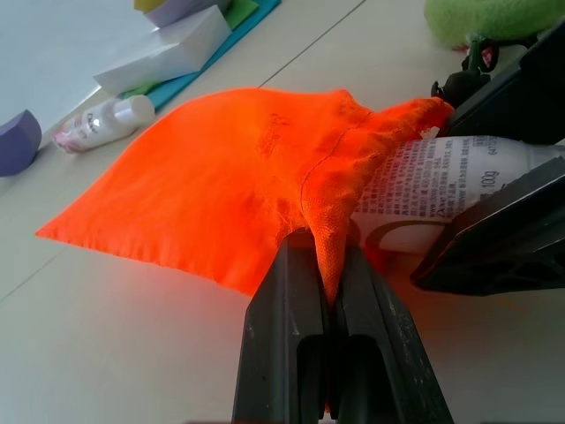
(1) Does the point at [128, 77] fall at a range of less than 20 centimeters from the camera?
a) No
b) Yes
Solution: a
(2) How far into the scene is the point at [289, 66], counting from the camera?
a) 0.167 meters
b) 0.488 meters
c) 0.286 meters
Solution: c
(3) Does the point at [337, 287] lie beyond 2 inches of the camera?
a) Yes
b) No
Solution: a
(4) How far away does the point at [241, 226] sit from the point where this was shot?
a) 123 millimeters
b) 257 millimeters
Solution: a
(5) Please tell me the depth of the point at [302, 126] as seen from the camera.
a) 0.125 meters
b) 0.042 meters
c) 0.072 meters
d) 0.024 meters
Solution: a
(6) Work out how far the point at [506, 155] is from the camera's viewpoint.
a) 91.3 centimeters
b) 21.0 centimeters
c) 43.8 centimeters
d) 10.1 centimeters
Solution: d
